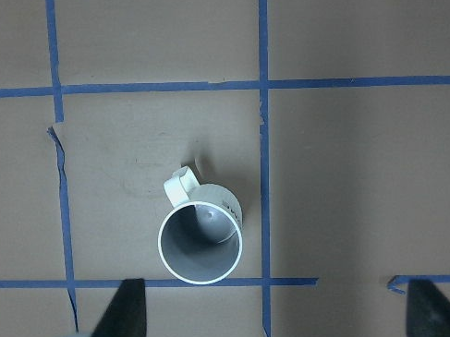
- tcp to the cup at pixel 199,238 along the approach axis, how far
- 33.6 centimetres from the fingertips.
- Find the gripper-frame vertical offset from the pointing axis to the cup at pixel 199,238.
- Go 10.0 centimetres down.
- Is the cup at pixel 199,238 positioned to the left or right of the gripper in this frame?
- Hmm, left.
